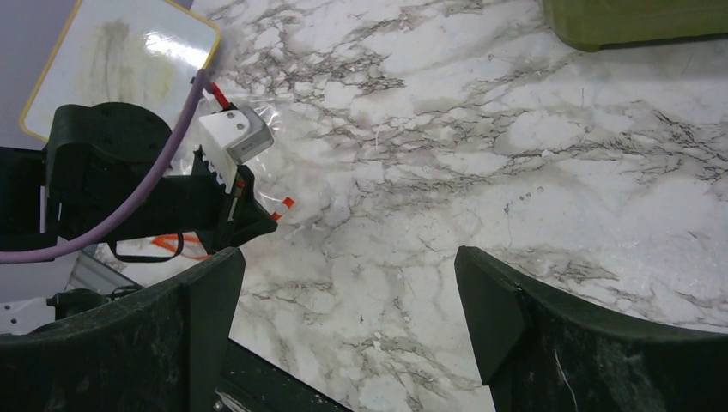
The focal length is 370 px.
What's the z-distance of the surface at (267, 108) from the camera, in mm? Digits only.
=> 573
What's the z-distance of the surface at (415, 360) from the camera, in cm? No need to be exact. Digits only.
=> 38
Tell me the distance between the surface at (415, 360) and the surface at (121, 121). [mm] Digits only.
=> 330
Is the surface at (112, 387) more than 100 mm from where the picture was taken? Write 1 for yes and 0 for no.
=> 0
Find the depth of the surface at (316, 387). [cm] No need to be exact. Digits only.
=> 42
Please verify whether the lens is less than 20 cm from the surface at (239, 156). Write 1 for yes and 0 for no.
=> 0
